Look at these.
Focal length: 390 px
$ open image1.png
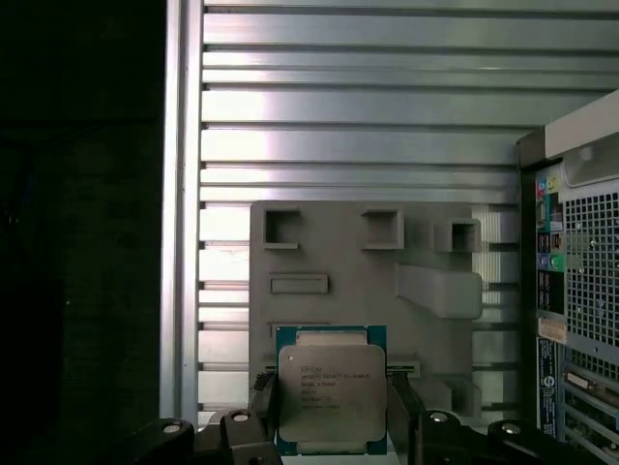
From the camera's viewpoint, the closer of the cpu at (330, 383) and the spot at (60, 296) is the cpu at (330, 383).
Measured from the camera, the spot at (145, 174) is 121.4cm away.
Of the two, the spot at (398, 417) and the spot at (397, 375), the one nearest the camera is the spot at (398, 417).
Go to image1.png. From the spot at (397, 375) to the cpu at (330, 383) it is 2.7cm.
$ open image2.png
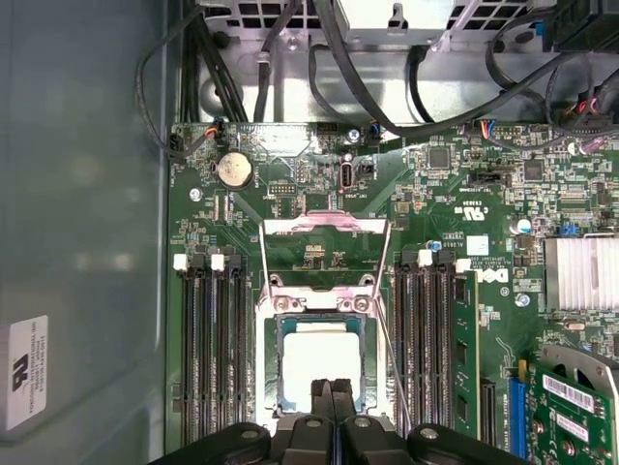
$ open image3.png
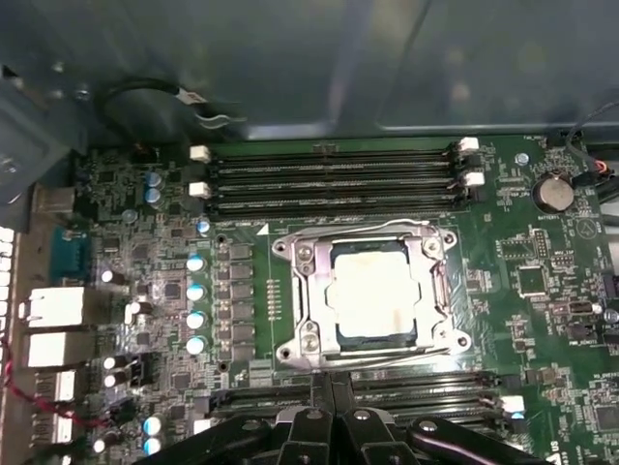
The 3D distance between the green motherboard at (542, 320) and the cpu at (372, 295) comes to 9.8cm.
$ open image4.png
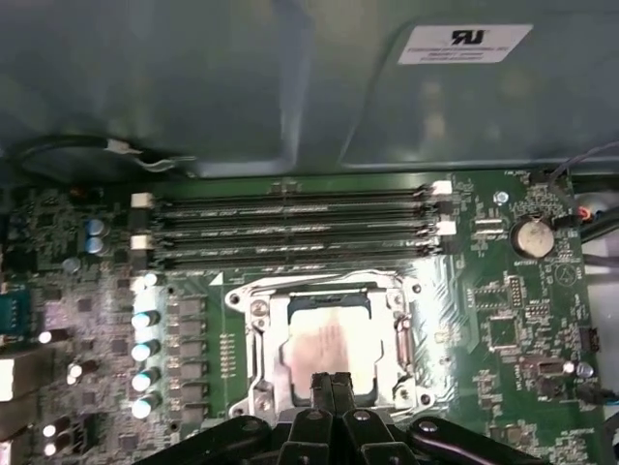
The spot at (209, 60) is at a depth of 10.3cm.
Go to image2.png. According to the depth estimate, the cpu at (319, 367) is 21.7cm from the camera.
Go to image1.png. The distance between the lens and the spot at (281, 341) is 15.9cm.
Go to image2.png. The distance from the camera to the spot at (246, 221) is 23.0cm.
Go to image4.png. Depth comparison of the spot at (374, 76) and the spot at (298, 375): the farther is the spot at (298, 375).
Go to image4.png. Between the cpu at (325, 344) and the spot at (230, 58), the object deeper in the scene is the cpu at (325, 344).
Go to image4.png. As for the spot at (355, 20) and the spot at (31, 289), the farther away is the spot at (31, 289).
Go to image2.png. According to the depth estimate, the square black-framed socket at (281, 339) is 22.2cm from the camera.
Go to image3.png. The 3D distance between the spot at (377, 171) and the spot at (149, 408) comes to 17.5cm.
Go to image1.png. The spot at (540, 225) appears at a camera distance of 35.7cm.
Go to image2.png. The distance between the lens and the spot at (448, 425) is 22.4cm.
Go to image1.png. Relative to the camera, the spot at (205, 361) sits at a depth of 37.6cm.
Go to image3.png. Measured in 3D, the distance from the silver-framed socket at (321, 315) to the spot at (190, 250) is 7.9cm.
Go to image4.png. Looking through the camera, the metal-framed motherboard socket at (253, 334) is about 19.1cm away.
